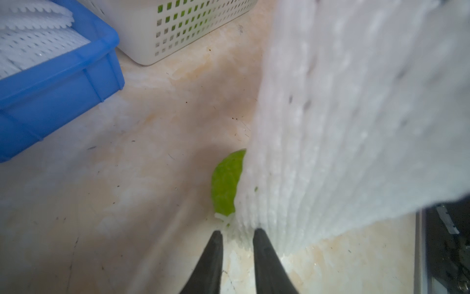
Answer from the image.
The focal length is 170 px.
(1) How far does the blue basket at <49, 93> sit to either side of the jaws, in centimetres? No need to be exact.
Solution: 14 to the left
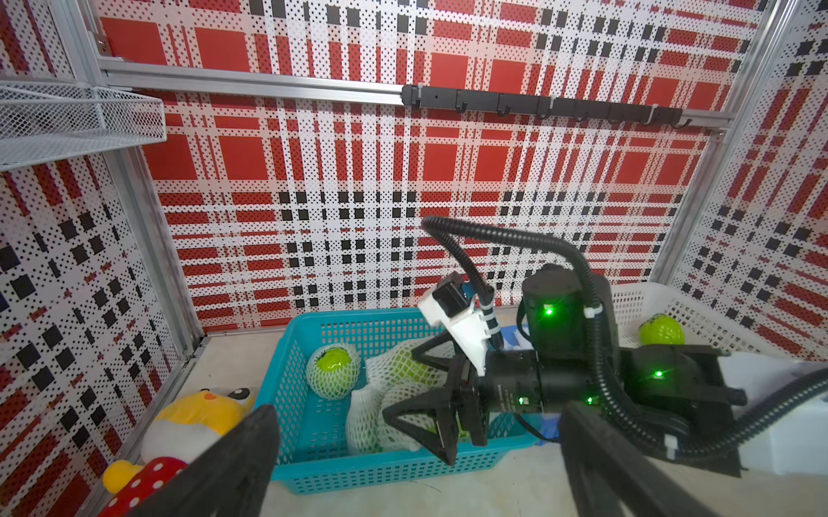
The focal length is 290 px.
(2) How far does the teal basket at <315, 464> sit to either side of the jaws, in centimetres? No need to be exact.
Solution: 11 to the left
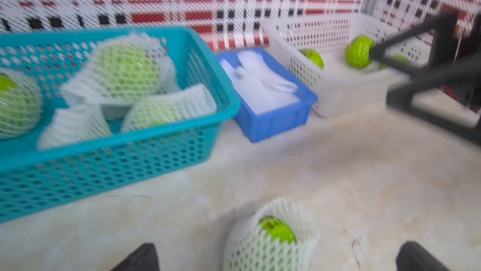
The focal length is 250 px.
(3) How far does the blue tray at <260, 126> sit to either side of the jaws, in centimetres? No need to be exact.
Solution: 3 to the left
